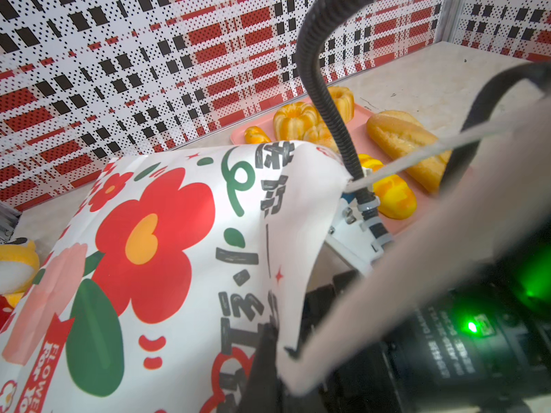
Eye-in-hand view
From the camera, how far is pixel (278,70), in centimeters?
58.3 centimeters
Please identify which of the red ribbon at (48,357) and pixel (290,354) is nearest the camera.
pixel (290,354)
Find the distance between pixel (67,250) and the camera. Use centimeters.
16.4 centimeters
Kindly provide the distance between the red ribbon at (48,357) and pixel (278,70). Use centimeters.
62.0 centimeters
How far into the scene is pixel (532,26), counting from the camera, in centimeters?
51.9 centimeters
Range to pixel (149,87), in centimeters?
49.0 centimeters
